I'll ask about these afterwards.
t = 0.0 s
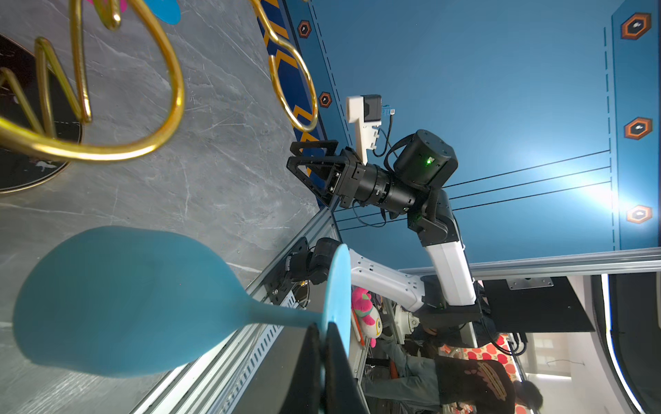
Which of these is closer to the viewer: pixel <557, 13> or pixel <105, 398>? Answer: pixel <105, 398>
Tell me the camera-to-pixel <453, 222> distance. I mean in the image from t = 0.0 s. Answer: 374 millimetres
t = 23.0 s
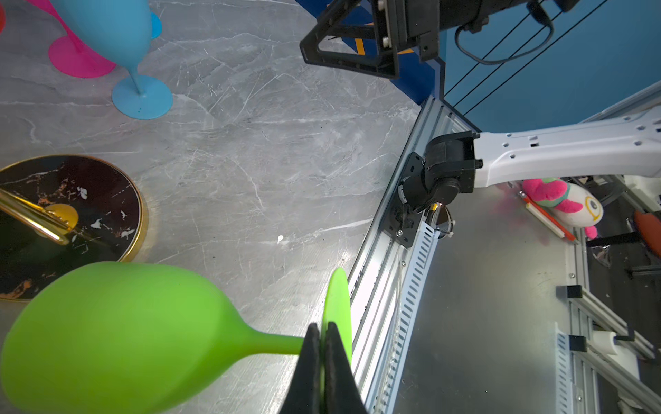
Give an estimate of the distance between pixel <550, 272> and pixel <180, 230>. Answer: 782 millimetres
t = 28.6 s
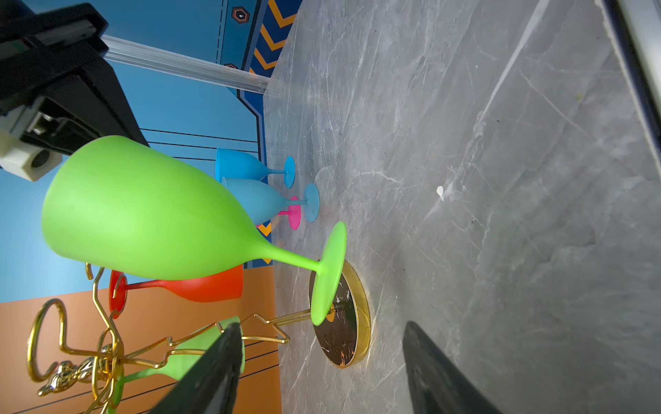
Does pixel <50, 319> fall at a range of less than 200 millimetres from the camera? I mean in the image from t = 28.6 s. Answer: no
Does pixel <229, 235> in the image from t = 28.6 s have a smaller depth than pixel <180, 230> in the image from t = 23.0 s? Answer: yes
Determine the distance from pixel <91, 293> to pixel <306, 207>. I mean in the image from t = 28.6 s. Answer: 546 millimetres
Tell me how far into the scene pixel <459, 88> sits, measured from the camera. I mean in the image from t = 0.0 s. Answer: 613 millimetres
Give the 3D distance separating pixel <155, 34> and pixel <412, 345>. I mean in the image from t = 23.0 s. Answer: 640 millimetres
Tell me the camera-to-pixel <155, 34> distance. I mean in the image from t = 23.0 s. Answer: 374 millimetres
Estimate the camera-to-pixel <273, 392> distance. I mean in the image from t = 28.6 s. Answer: 689 millimetres
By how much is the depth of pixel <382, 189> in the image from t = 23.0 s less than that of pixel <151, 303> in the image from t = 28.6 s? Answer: 123 millimetres
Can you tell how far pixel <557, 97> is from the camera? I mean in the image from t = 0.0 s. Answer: 557 millimetres
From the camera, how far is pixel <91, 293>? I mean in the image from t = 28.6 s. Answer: 528 millimetres
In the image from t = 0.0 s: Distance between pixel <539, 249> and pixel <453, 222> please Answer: 502 millimetres
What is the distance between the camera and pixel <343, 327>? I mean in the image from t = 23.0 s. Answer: 112 millimetres
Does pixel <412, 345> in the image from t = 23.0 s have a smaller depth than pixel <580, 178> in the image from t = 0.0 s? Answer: yes
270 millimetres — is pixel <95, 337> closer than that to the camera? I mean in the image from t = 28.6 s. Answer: no
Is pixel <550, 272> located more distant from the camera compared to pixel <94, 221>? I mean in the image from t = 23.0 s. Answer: yes
